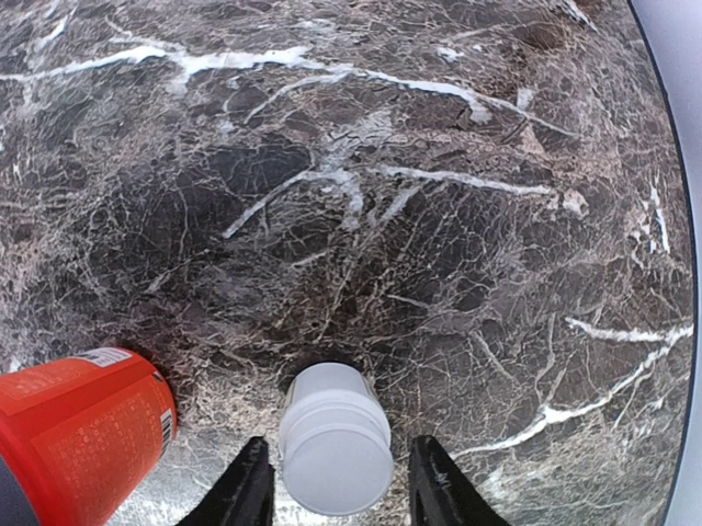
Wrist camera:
The direct distance between the white bottle at (335, 422) and point (611, 460) works out to 18.3 centimetres.
The direct distance between point (607, 80) and the orange bottle at (77, 427) works out to 28.0 centimetres.
The direct distance between point (169, 75) and point (409, 449) works out to 19.4 centimetres.
The direct distance between point (282, 124) and point (371, 254) works out to 6.4 centimetres.
Point (169, 75) sits 14.2 centimetres from the camera.
Measured from the camera, point (409, 449) is 14.4 centimetres away.
The estimated depth of point (611, 460) from the camera is 15.3 centimetres.
